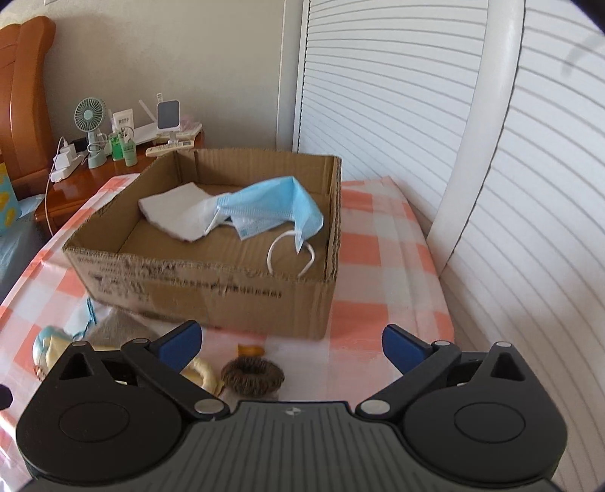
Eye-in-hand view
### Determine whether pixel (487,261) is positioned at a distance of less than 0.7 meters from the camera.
Yes.

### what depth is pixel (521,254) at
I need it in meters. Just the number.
0.228

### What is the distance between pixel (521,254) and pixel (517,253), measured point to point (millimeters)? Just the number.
6

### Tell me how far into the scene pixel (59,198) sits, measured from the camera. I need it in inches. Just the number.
20.6

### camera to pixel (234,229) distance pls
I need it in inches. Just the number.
12.6

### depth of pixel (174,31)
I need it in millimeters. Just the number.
615

